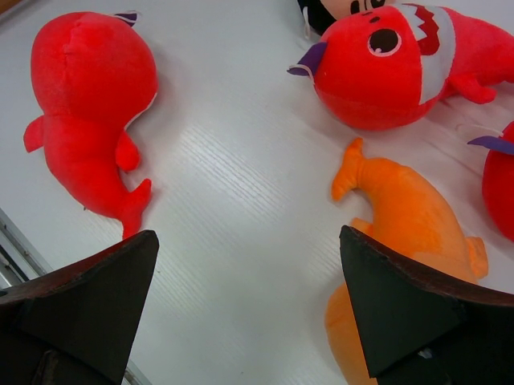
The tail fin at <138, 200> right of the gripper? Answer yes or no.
No.

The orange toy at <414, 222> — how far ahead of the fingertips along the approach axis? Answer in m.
Around 0.058 m.

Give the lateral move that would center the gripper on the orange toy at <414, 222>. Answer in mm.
Right 126 mm.

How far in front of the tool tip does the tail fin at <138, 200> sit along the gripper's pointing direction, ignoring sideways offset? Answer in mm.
Around 124 mm.

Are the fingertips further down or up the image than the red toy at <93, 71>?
Down.

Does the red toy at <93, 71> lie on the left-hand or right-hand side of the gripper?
Left.

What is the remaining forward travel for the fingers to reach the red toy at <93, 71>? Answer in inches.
Around 7.2 in.

